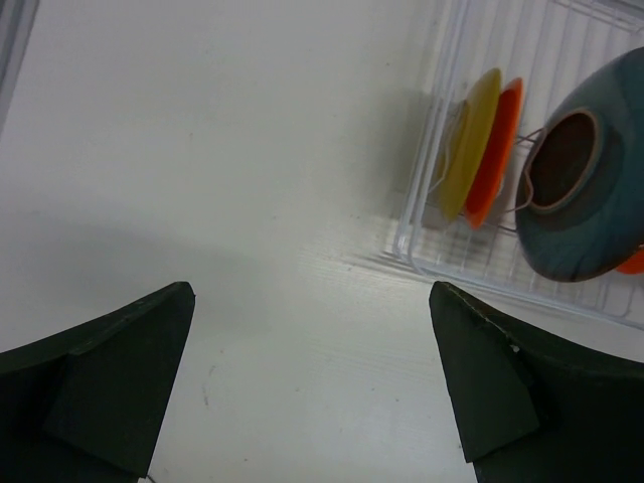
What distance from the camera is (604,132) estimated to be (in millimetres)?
307

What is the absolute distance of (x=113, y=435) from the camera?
0.311 ft

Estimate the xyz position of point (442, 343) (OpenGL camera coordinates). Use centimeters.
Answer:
(4.1, -3.4, -13.6)

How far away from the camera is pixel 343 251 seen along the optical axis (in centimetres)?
43.7

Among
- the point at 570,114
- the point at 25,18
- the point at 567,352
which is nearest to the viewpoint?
the point at 567,352

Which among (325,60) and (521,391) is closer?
(521,391)

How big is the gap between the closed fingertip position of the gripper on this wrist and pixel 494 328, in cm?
7.2

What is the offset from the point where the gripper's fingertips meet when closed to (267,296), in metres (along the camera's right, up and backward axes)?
(-0.056, -0.037, -0.274)

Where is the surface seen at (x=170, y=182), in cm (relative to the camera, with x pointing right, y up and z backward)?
(-16.1, 6.7, -41.0)

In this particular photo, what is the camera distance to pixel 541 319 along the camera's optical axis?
0.474 meters

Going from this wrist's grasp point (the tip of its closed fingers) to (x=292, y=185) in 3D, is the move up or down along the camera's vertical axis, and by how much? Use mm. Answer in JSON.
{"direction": "up", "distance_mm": 83}

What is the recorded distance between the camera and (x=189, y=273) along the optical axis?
411mm

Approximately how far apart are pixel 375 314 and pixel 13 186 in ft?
1.298

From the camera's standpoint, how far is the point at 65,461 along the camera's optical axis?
0.259ft

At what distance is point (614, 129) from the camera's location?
0.299 meters

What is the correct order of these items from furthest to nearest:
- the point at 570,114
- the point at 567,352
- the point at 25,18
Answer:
the point at 25,18 > the point at 570,114 > the point at 567,352

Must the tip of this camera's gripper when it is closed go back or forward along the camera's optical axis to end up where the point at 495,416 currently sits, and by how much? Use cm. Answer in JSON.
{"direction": "back", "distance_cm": 5.6}

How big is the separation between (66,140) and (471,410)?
445 millimetres

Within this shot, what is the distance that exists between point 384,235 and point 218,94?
0.779ft

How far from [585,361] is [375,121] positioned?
407 mm

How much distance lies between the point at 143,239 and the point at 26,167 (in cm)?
13.4

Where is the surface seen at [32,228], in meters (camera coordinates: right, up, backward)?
(-0.293, 0.018, -0.389)

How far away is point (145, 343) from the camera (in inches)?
4.40

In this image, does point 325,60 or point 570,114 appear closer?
point 570,114

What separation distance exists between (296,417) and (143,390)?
346 mm

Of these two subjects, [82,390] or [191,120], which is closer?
[82,390]

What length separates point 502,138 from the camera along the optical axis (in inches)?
12.35
